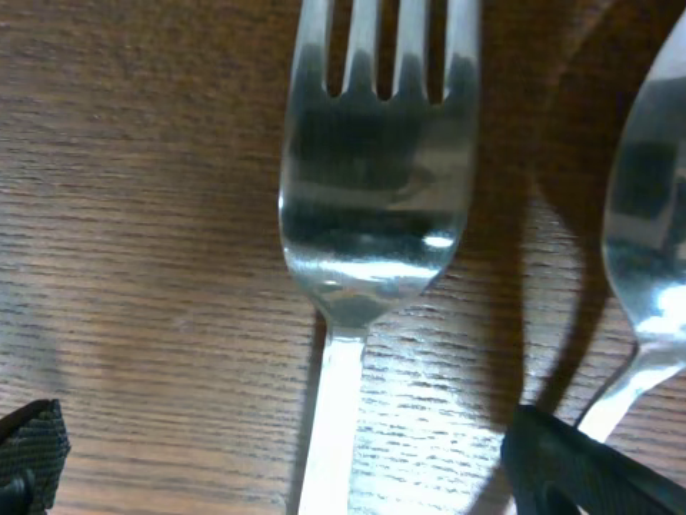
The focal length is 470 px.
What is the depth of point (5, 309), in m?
0.10
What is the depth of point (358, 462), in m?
0.11
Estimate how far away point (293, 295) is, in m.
0.09
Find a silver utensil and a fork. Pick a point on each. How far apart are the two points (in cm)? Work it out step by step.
Silver utensil: pixel (673, 212), depth ≈ 6.9 cm
Fork: pixel (378, 155), depth ≈ 7.0 cm
Offset across the image ≈ 4.5 cm
Depth offset = 7.0 - 6.9 = 0.1 cm
Straight-line distance = √(offset across the image² + depth offset²) = √(4.5² + 0.1²) = 4.5 cm
